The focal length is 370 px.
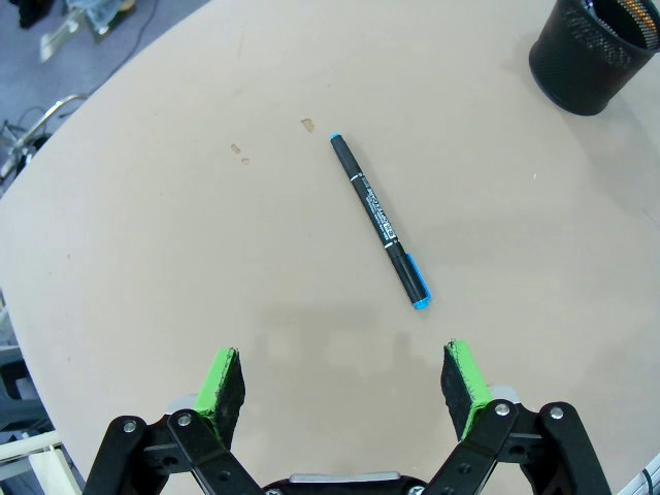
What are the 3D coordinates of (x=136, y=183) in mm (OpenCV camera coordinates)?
(-163, -59, 283)

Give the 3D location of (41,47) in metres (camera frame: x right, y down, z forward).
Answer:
(-1.765, -1.257, 1.533)

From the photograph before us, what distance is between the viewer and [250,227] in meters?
0.263

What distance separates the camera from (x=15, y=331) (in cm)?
29.4

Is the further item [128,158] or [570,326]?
[128,158]

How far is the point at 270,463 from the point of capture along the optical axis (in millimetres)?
243

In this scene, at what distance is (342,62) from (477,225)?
0.528 feet

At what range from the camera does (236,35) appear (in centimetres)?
28.5

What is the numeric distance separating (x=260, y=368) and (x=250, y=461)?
0.248ft

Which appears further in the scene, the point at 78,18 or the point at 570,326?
the point at 78,18

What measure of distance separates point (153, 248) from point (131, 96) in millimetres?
151

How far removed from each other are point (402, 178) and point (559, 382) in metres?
0.184

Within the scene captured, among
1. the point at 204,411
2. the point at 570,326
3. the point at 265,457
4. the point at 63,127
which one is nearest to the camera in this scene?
the point at 204,411

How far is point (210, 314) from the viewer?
0.856 feet

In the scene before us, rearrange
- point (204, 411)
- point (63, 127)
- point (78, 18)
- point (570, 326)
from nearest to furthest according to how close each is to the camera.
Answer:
point (204, 411) < point (570, 326) < point (63, 127) < point (78, 18)

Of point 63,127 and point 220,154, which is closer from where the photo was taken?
point 220,154

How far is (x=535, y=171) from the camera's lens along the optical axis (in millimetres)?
237

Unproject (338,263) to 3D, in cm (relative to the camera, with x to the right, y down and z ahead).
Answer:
(0.6, 0.7, 25.1)

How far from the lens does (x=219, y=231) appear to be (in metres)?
0.266

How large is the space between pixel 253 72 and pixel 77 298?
0.250 metres

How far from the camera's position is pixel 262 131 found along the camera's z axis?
0.270 metres

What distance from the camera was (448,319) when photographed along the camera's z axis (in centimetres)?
23.7

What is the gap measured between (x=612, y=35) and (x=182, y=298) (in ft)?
1.125
